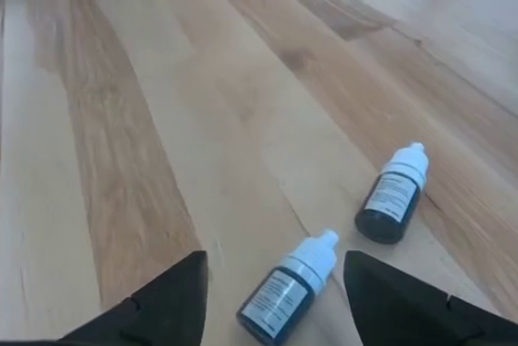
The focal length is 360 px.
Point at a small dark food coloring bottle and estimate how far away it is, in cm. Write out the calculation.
Location: (271, 312)
Edges: (272, 269), (313, 299)
Apparent size = √((313 - 272)² + (299 - 269)²) = 51 px
Actual size ≈ 1.7 cm
Distance = focal length · actual size / apparent size = 360 · 1.7 / 51 = 12.0 cm
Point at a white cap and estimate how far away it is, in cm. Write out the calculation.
Location: (311, 260)
Edges: (301, 243), (332, 268)
Apparent size = √((332 - 301)² + (268 - 243)²) = 40 px
Actual size ≈ 1.4 cm
Distance = focal length · actual size / apparent size = 360 · 1.4 / 40 = 12.6 cm
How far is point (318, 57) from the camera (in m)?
0.222
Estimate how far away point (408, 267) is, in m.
0.138
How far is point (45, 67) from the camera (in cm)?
26.0
